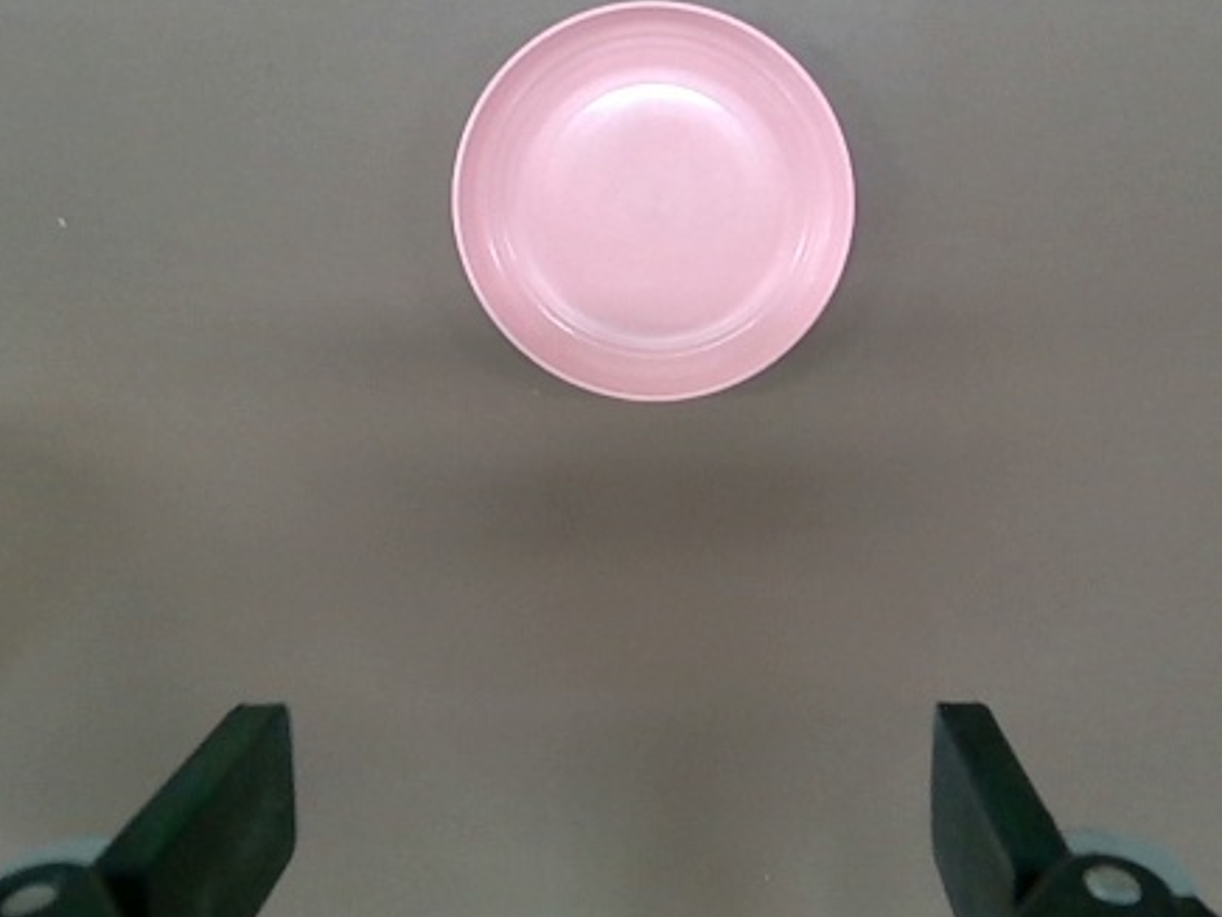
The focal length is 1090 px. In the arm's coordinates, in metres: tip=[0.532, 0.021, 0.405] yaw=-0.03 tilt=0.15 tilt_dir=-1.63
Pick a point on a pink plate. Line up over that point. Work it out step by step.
Pink plate: pixel (651, 200)
Going straight down, the gripper lands at: (667, 253)
Offset right in the picture ≈ -0.008 m
Offset up in the picture ≈ 0.027 m
Picture right, in the arm's axes = (cos(yaw), sin(yaw)) = (cos(-0.03), sin(-0.03)) = (1.000, -0.030)
Picture up, in the arm's axes = (-sin(yaw), cos(yaw)) = (0.030, 1.000)
Move = offset right × picture right + offset up × picture up = -0.008 × (1.000, -0.030) + 0.027 × (0.030, 1.000) = (-0.007, 0.027) m
Target = tip + move = (0.532, 0.021) + (-0.007, 0.027) = (0.525, 0.048) m
Distance to move = √((-0.007)² + 0.027²) = 0.028 m
Lined up to begin with (within 0.02 m)? 0.028 ≥ 0.02, so no
